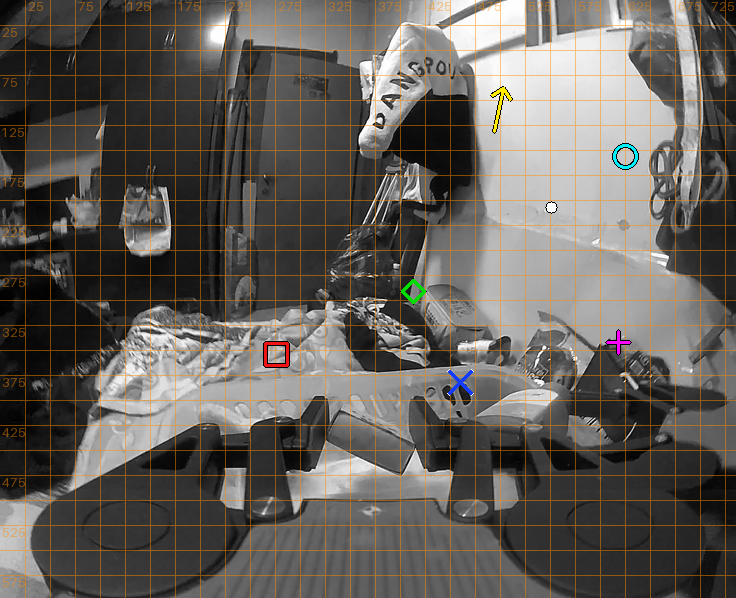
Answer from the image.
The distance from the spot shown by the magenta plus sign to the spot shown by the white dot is forty-six centimetres.
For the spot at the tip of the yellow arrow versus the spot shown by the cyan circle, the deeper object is the spot at the tip of the yellow arrow.
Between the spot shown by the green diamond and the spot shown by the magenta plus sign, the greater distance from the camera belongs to the spot shown by the green diamond.
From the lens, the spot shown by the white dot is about eighty-eight centimetres away.
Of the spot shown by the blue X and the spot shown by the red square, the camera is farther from the spot shown by the red square.
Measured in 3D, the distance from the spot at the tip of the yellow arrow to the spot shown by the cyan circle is fifty-eight centimetres.
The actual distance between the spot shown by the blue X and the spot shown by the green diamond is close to one hundred forty-five centimetres.
